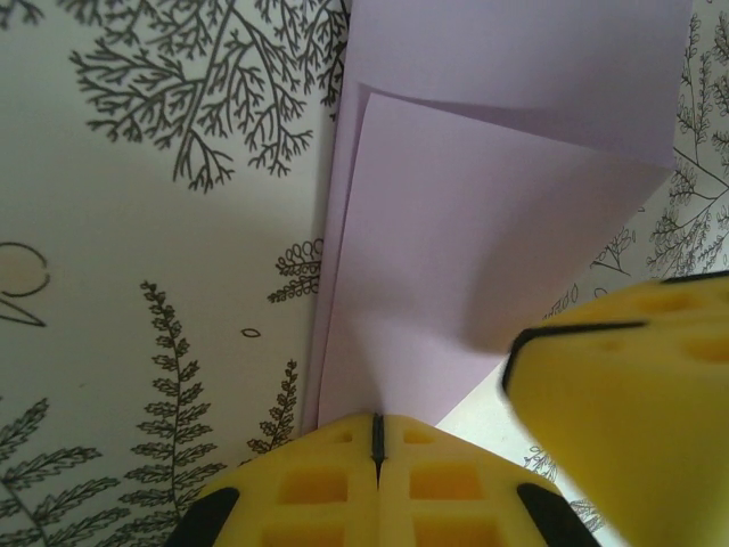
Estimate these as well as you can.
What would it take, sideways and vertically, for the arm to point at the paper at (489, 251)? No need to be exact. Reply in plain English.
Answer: Adjust 2 centimetres to the right and 3 centimetres up.
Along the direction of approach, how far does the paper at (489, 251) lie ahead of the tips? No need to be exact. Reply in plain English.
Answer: Roughly 2 centimetres ahead of the tips.
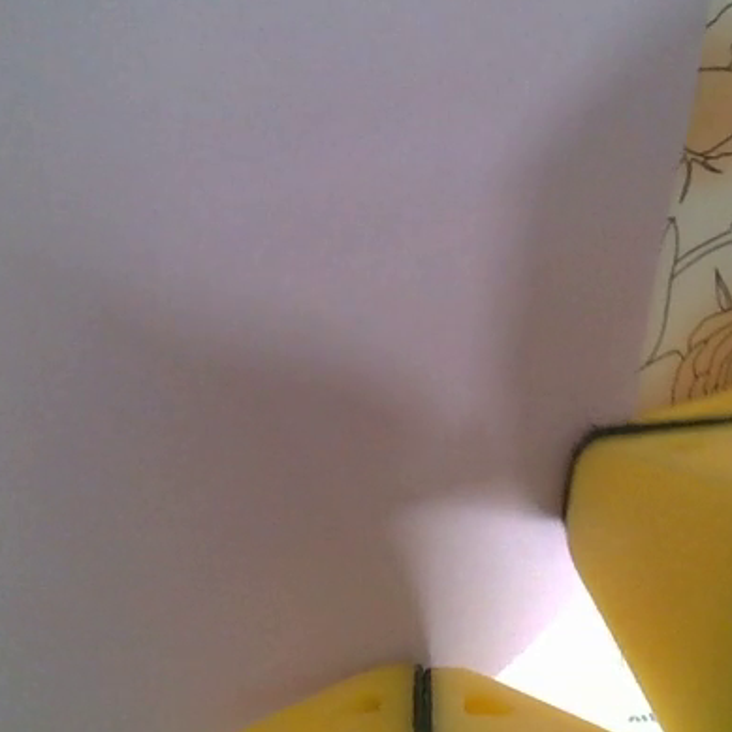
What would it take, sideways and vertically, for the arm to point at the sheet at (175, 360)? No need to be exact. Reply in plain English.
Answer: Adjust 3 centimetres to the left and 5 centimetres up.
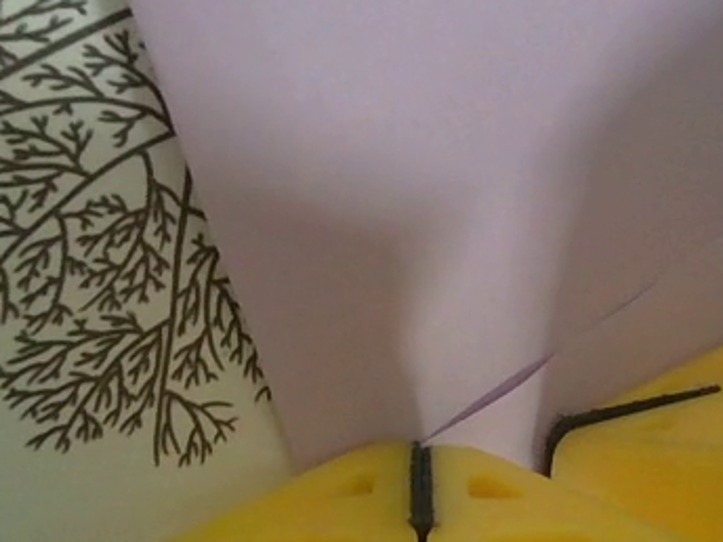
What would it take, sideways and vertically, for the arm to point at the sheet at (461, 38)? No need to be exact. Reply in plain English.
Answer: Adjust 0 centimetres to the right and 5 centimetres up.
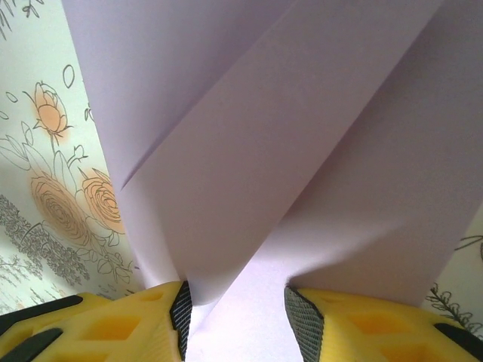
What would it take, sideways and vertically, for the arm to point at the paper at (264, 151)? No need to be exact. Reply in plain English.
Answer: Adjust 0 centimetres to the right and 5 centimetres up.
